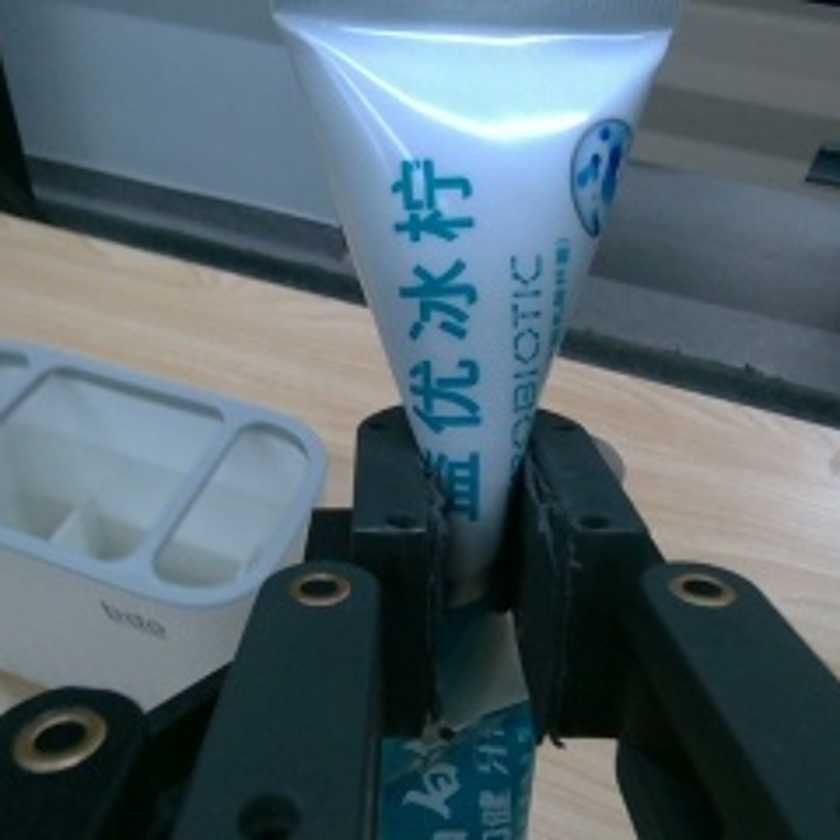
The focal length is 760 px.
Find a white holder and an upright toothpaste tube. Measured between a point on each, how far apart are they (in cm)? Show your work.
White holder: pixel (78, 509), depth: about 30.4 cm
Upright toothpaste tube: pixel (470, 229), depth: about 7.4 cm
Offset across the image: about 14.5 cm
Depth offset = 30.4 - 7.4 = 23.0 cm
Distance = sqrt(offset across the image^2 + depth offset^2) = sqrt(14.5^2 + 23.0^2) = 27.2 cm
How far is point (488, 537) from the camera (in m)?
0.09
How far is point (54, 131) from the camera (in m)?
1.61
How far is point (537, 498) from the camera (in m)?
0.09
